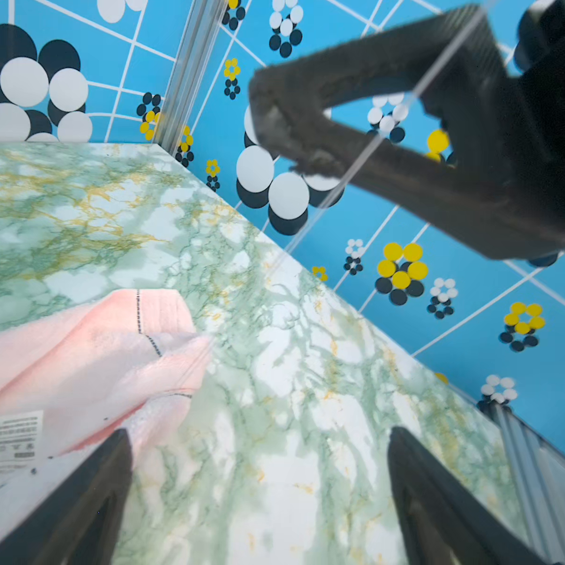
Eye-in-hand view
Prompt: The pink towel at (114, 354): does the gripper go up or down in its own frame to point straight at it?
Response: down

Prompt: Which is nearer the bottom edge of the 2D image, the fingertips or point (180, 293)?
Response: the fingertips

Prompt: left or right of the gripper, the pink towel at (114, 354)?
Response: left

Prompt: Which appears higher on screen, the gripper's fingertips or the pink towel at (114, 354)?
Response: the pink towel at (114, 354)

